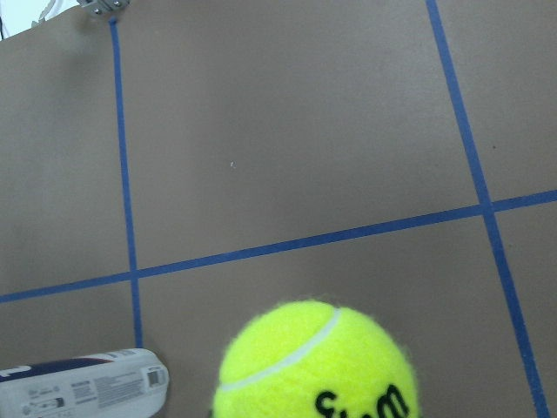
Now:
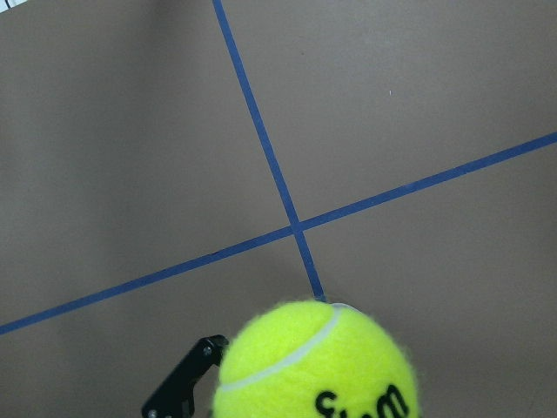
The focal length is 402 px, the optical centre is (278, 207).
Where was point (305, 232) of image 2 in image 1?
[140, 279]
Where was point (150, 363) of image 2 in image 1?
[8, 368]
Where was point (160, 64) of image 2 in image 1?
[67, 117]
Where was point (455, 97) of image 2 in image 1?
[283, 177]
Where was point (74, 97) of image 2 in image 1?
[4, 135]
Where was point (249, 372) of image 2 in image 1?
moved
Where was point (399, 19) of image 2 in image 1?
[251, 99]
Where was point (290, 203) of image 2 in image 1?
[133, 252]
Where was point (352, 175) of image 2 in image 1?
[186, 236]
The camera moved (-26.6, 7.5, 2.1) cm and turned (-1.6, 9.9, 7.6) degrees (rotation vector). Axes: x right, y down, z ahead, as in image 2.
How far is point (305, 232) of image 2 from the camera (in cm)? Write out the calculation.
Match in image 1: (140, 279)
Lens distortion: small
Without the rotation = (140, 279) rotated by (1.6, -9.9, -7.6) degrees = (69, 296)
Disparity in x = 69 - 305 = -236 px
Pixels from centre = 69 - 278 = -209 px
Depth = (focal length * move right - pixels from centre * move ahead) / disparity = (402 * (-26.6) - (-209) * 2.1) / (-236) = (-10693.2 - (-438.9)) / (-236) = -10254.3 / (-236) = 43.5 cm
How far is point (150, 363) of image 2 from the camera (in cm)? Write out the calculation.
Match in image 1: (8, 368)
Lens distortion: small
Without the rotation = (8, 368) rotated by (1.6, -9.9, -7.6) degrees = (-74, 420)
Disparity in x = -74 - 150 = -224 px
Pixels from centre = -74 - 278 = -352 px
Depth = (focal length * move right - pixels from centre * move ahead) / disparity = (402 * (-26.6) - (-352) * 2.1) / (-224) = (-10693.2 - (-739.2)) / (-224) = -9954 / (-224) = 44.4 cm
